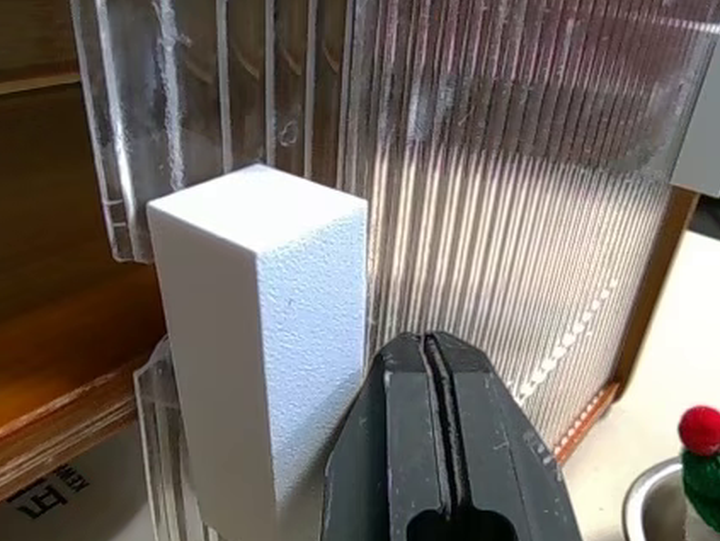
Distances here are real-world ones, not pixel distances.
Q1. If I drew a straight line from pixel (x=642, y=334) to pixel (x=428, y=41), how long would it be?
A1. 0.239m.

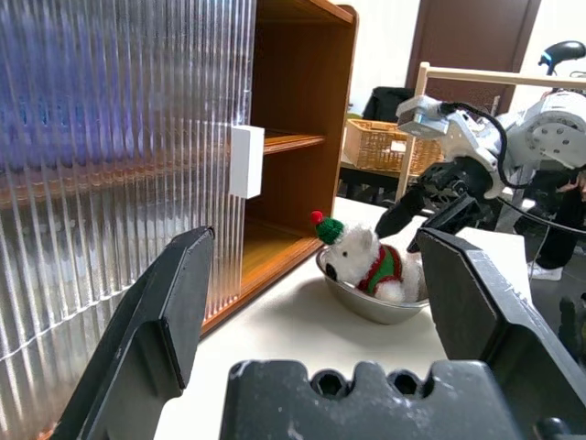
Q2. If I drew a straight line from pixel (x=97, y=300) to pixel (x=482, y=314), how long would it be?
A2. 0.218m.

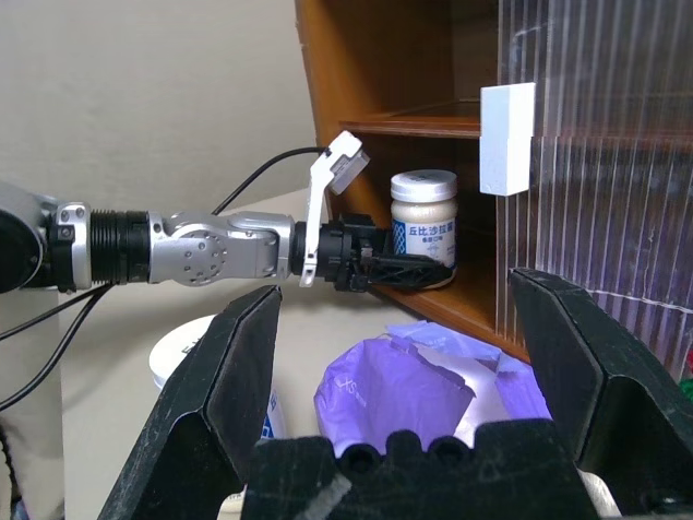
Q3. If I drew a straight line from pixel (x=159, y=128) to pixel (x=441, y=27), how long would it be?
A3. 0.684m.

